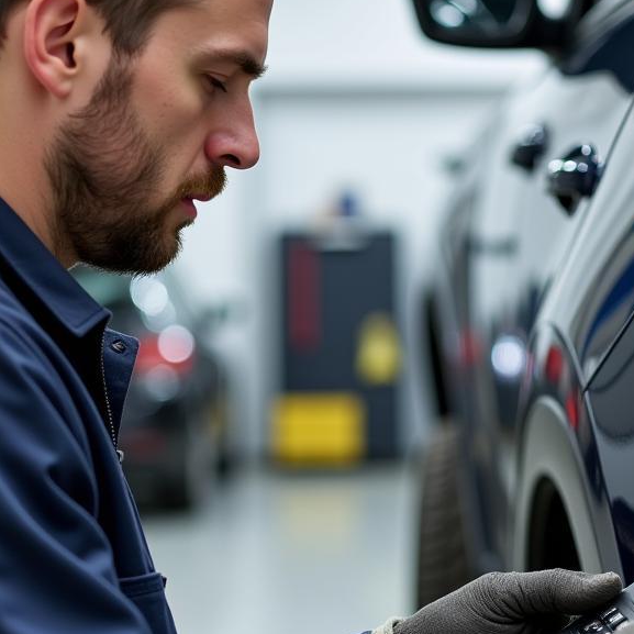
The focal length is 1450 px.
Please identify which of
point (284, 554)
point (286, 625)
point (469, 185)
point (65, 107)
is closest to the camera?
point (65, 107)

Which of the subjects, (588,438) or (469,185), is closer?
(588,438)

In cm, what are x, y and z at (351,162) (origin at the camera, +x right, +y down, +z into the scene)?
(25, -110, 1041)

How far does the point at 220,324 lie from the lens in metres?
8.08

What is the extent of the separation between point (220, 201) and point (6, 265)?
8.94 m

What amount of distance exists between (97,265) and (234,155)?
137mm

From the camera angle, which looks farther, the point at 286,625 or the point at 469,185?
the point at 286,625

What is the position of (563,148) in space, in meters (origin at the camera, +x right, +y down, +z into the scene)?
(0.29, -0.20, 1.71)

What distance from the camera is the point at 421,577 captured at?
9.04 feet

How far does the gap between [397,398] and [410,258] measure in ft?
3.55

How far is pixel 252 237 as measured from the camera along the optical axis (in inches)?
402

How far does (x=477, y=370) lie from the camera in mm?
2283

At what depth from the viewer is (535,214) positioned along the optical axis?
1850mm

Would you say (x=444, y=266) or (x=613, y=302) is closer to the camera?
(x=613, y=302)

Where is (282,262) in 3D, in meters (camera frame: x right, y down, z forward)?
(-0.23, -0.37, 9.89)

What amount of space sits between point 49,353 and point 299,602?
4009 millimetres

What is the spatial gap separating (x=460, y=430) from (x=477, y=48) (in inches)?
27.2

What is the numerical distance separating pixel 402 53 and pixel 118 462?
9.37 metres

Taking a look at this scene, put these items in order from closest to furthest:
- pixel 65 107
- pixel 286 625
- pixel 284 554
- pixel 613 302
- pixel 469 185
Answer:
pixel 65 107
pixel 613 302
pixel 469 185
pixel 286 625
pixel 284 554

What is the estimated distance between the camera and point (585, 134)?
5.25 feet

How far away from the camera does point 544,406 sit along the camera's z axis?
1.49m

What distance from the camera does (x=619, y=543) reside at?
1184 millimetres

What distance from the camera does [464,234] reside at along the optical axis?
2589 millimetres
